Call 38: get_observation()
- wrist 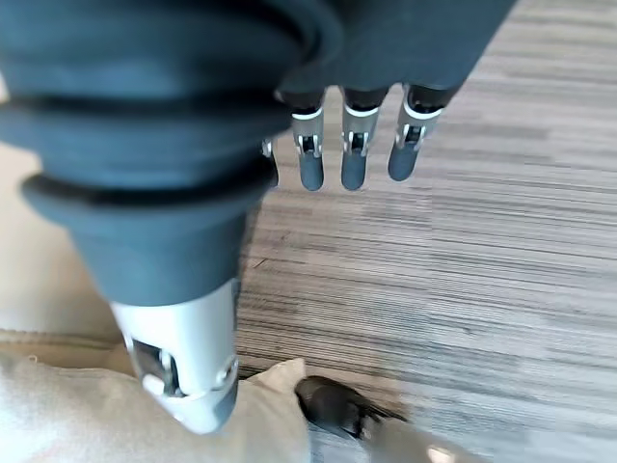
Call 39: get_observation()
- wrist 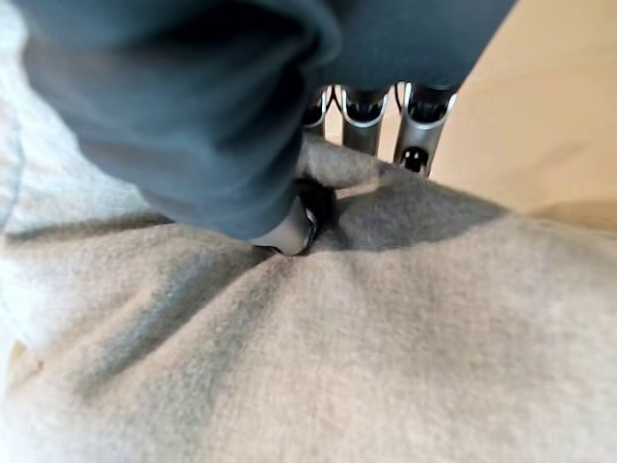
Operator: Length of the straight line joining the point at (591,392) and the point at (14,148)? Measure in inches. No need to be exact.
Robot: 7 inches
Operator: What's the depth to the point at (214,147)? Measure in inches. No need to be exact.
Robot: 2 inches
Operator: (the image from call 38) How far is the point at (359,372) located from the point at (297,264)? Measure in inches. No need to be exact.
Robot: 9 inches
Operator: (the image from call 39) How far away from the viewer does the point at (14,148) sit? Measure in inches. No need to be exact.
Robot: 4 inches
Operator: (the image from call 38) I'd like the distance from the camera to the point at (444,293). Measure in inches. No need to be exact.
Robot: 22 inches
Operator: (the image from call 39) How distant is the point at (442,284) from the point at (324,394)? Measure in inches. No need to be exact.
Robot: 2 inches
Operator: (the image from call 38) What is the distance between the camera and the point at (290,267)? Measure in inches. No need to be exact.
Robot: 24 inches
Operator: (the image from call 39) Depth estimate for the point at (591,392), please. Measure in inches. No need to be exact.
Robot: 3 inches
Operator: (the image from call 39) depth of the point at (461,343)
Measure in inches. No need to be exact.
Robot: 3 inches
